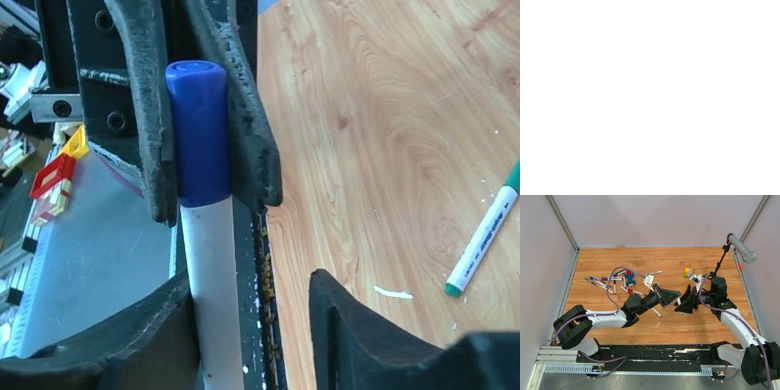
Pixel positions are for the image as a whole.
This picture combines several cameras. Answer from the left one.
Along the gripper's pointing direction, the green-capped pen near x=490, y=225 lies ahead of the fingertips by 0.115 m.
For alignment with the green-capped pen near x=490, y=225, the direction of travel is right.
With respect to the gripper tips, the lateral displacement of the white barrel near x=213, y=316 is 0.010 m left.
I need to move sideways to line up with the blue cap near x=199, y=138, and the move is 0.010 m left.
